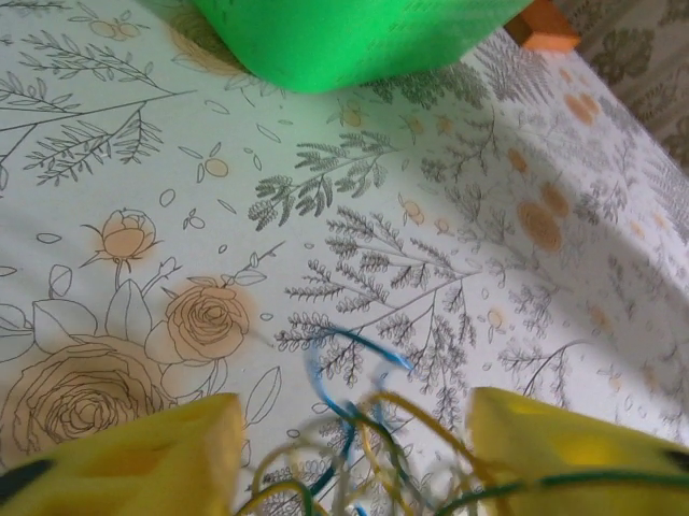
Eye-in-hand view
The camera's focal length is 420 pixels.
The left/right displacement of the green basket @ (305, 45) relative to the tool tip is 0.8 inches left.
According to the wrist camera, the green basket sits relative to the claw's center line at 3.0 inches up.
In the gripper's forward direction, the gap from the tips to the green basket measures 5.0 inches.
